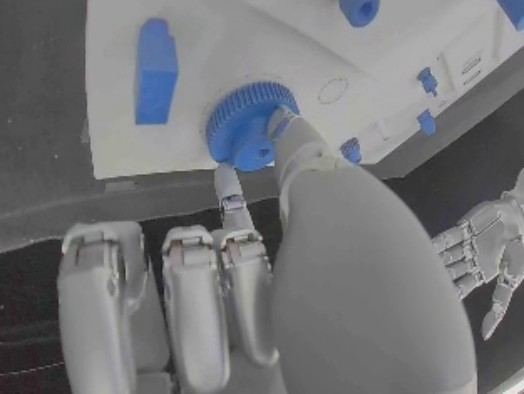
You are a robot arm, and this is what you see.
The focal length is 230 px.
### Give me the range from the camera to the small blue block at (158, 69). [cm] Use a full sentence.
Measured from the camera, the small blue block at (158, 69) is 6 centimeters away.

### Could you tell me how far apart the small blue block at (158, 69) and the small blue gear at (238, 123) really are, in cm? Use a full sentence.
From the small blue block at (158, 69) to the small blue gear at (238, 123) it is 7 centimeters.

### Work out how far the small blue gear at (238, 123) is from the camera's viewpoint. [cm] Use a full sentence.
The z-distance from the camera to the small blue gear at (238, 123) is 13 centimeters.

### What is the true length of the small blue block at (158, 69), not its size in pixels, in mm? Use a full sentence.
Measured along its longest side, the small blue block at (158, 69) is about 33 millimeters.

